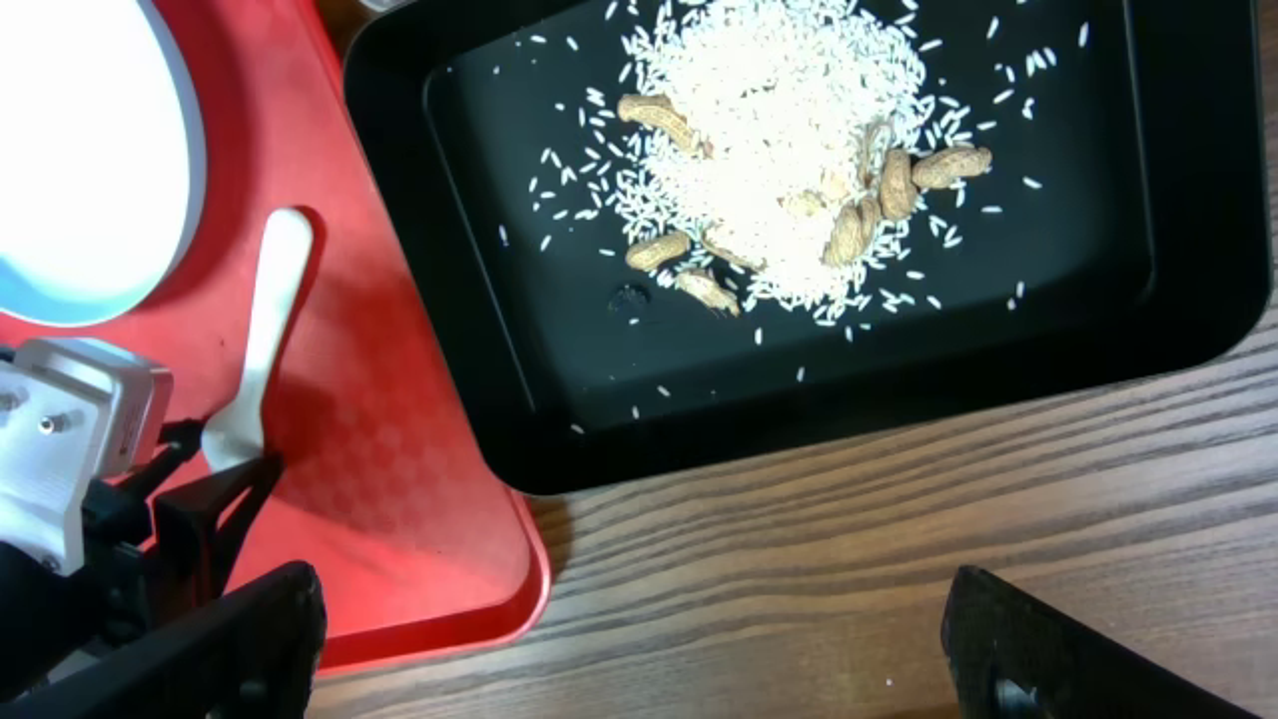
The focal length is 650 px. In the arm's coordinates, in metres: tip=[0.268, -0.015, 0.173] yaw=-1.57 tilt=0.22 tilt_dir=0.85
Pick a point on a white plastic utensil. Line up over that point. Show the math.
White plastic utensil: pixel (232, 440)
Going straight down, the gripper lands at: (707, 321)
Offset right in the picture: about -0.235 m
Offset up in the picture: about -0.073 m
Picture right, in the arm's axes = (cos(yaw), sin(yaw)) = (cos(-1.57), sin(-1.57)) = (0.001, -1.000)
Picture up, in the arm's axes = (-sin(yaw), cos(yaw)) = (1.000, 0.001)
Move = offset right * picture right + offset up * picture up = -0.235 * (0.001, -1.000) + (-0.073) * (1.000, 0.001) = (-0.073, 0.235) m
Target = tip + move = (0.268, -0.015) + (-0.073, 0.235) = (0.195, 0.220) m
Length of the move = sqrt((-0.073)^2 + 0.235^2) = 0.246 m
Lined up before the move (within 0.02 m)? 0.246 >= 0.02, so no
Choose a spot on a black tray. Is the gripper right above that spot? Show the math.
Black tray: pixel (1133, 246)
Going straight down, the gripper lands at: (707, 321)
Offset right in the picture: about 0.150 m
Offset up in the picture: about 0.036 m
Picture right, in the arm's axes = (cos(yaw), sin(yaw)) = (cos(-1.57), sin(-1.57)) = (0.001, -1.000)
Picture up, in the arm's axes = (-sin(yaw), cos(yaw)) = (1.000, 0.001)
Move = offset right * picture right + offset up * picture up = 0.150 * (0.001, -1.000) + 0.036 * (1.000, 0.001) = (0.036, -0.150) m
Target = tip + move = (0.268, -0.015) + (0.036, -0.150) = (0.304, -0.165) m
Length of the move = sqrt(0.036^2 + (-0.150)^2) = 0.154 m
Lined up (within 0.02 m)? 0.154 >= 0.02, so no
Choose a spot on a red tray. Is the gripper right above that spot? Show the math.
Red tray: pixel (392, 510)
Going straight down, the gripper lands at: (707, 321)
Offset right in the picture: about -0.154 m
Offset up in the picture: about -0.106 m
Picture right, in the arm's axes = (cos(yaw), sin(yaw)) = (cos(-1.57), sin(-1.57)) = (0.001, -1.000)
Picture up, in the arm's axes = (-sin(yaw), cos(yaw)) = (1.000, 0.001)
Move = offset right * picture right + offset up * picture up = -0.154 * (0.001, -1.000) + (-0.106) * (1.000, 0.001) = (-0.106, 0.154) m
Target = tip + move = (0.268, -0.015) + (-0.106, 0.154) = (0.162, 0.139) m
Length of the move = sqrt((-0.106)^2 + 0.154^2) = 0.187 m
Lined up (within 0.02 m)? 0.187 >= 0.02, so no
